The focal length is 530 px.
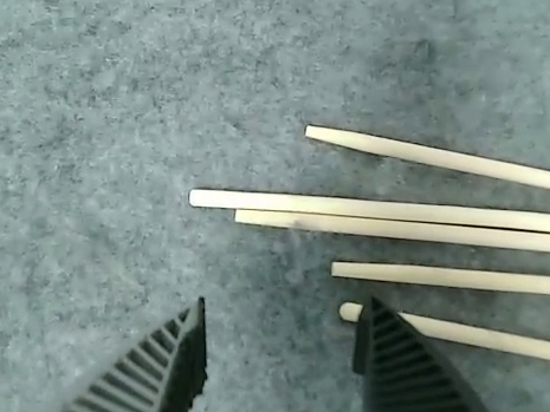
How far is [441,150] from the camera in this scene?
177 millimetres

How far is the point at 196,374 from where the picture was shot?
0.119m

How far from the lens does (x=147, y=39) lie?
0.181 m

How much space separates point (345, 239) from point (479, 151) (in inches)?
2.11

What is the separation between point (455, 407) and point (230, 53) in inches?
5.27

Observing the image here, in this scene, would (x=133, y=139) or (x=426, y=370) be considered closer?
(x=426, y=370)

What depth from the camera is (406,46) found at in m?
0.187

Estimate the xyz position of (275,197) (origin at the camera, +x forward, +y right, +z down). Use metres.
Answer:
(0.172, 0.000, -0.003)

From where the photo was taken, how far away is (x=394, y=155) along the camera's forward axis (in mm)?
178

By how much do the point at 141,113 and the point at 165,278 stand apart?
55mm

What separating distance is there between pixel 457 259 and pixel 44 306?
0.432 feet

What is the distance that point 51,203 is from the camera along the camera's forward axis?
169mm

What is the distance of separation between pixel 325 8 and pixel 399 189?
6.7 centimetres

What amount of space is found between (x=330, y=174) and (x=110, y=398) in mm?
108

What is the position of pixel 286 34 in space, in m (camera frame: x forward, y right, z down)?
(0.185, 0.004, -0.058)

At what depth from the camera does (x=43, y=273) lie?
0.165 meters

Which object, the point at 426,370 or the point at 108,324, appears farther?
the point at 108,324

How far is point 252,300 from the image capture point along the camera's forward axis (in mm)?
168

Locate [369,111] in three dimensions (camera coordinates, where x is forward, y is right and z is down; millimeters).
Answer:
(182, 32, -32)

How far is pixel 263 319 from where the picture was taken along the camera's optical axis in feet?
0.549
